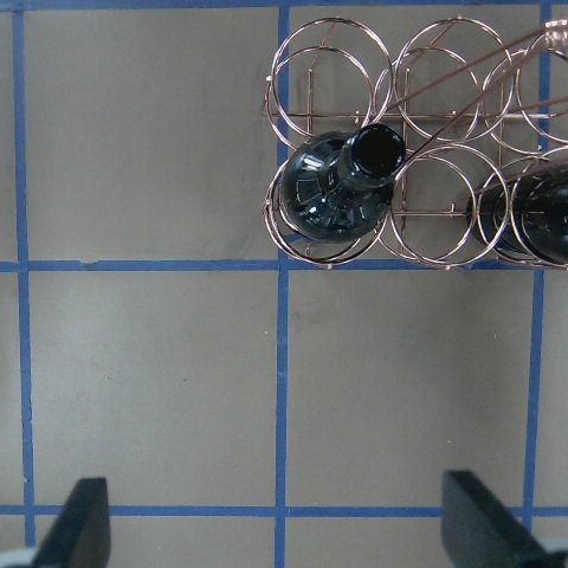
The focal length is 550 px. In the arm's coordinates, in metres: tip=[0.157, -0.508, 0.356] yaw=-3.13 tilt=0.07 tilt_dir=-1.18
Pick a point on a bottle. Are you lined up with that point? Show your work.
Bottle: at (350, 206)
Spot straight below the gripper: (255, 336)
Error right in the picture ≈ 0.055 m
Error up in the picture ≈ 0.099 m
Picture right, in the arm's axes = (cos(yaw), sin(yaw)) = (cos(-3.13), sin(-3.13)) = (-1.000, -0.012)
Picture up, in the arm's axes = (-sin(yaw), cos(yaw)) = (0.012, -1.000)
Move = error right × picture right + error up × picture up = 0.055 × (-1.000, -0.012) + 0.099 × (0.012, -1.000) = (-0.054, -0.100) m
Goal = tip + move = (0.157, -0.508) + (-0.054, -0.100) = (0.103, -0.608) m
Distance to move = √((-0.054)² + (-0.100)²) = 0.114 m
Lined up (within 0.02 m)? 0.114 ≥ 0.02, so no
